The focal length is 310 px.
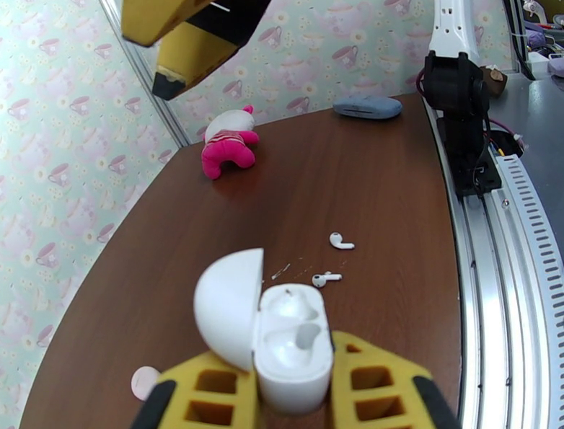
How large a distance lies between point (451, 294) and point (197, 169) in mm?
616

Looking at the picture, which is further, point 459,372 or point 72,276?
point 72,276

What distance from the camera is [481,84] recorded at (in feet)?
0.920

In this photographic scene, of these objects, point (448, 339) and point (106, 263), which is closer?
point (448, 339)

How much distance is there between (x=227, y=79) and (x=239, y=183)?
1.231 feet

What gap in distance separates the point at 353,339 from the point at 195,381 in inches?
1.80

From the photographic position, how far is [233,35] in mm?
184

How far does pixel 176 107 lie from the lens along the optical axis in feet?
2.912

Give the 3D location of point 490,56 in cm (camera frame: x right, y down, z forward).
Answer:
(49.3, -36.6, 50.3)

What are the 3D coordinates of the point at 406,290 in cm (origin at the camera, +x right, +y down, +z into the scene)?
(12.6, 7.8, 28.5)

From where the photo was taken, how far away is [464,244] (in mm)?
290

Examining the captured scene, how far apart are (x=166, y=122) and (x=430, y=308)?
908 millimetres

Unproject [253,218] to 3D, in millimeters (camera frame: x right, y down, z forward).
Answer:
(-44, 7, 477)

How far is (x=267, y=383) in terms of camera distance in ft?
0.207

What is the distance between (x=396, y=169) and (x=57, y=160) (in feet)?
2.401

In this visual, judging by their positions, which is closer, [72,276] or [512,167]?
[512,167]

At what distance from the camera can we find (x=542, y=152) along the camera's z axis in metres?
0.307

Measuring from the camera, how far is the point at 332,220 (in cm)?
40.4

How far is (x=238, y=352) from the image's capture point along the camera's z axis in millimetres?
64

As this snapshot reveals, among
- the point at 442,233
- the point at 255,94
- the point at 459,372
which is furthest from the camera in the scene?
the point at 255,94

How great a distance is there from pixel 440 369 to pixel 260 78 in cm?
75.3

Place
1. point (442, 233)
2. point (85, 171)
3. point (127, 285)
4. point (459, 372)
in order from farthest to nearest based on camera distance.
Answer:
point (85, 171) → point (127, 285) → point (442, 233) → point (459, 372)

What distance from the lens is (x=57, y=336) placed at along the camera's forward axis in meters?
0.456
